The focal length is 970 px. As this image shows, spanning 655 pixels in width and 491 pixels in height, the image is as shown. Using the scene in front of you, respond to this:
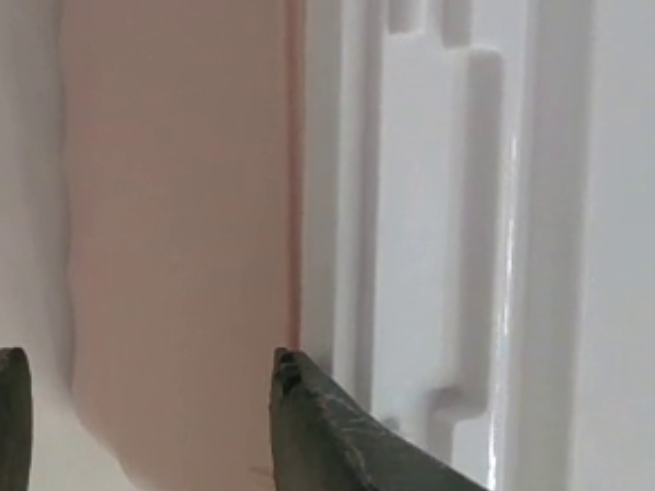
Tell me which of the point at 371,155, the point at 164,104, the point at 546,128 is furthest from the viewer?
the point at 164,104

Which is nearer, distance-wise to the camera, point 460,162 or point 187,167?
point 460,162

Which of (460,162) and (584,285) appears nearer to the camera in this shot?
(460,162)

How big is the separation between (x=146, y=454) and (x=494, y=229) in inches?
4.09

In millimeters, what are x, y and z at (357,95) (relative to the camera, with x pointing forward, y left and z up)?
(141, -4, 22)

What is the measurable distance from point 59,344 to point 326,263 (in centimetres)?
15.2

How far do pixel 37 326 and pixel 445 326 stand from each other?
15.3 cm

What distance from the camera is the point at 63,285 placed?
0.892ft

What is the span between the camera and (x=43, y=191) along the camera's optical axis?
0.27m

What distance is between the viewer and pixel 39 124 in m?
0.26

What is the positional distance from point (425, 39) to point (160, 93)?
0.225 ft

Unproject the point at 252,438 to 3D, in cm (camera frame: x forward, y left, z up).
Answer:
(16.3, 1.3, -3.3)

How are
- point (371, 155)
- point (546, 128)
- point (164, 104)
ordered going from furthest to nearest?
1. point (164, 104)
2. point (546, 128)
3. point (371, 155)

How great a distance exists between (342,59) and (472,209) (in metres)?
0.03

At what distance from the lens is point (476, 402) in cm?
15.6

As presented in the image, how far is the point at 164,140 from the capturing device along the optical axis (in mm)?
194

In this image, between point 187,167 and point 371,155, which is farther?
point 187,167

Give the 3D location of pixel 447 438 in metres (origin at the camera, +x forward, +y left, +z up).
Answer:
(0.152, -0.017, -0.029)

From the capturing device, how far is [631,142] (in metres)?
0.19

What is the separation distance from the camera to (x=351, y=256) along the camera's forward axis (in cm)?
14.4

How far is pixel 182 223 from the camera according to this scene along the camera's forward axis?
18.8 cm

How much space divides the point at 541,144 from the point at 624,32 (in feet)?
0.11

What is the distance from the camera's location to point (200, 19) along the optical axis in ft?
0.57
